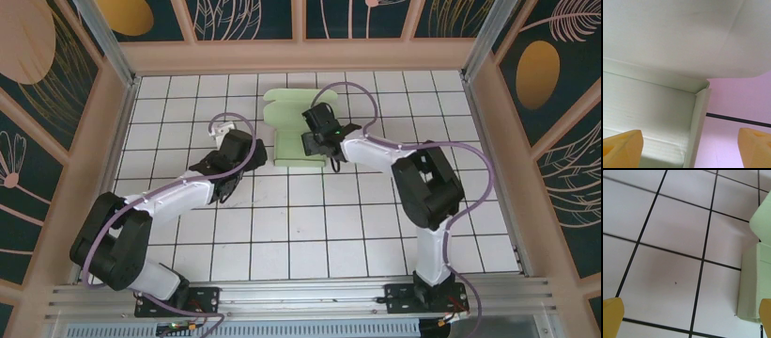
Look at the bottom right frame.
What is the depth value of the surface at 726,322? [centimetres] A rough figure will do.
18 cm

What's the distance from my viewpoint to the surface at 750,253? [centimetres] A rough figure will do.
21 cm

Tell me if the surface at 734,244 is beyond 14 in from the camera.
nope

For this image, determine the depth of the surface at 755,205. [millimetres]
282 mm

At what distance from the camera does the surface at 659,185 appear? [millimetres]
252 mm

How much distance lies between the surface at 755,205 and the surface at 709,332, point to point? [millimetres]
255 mm

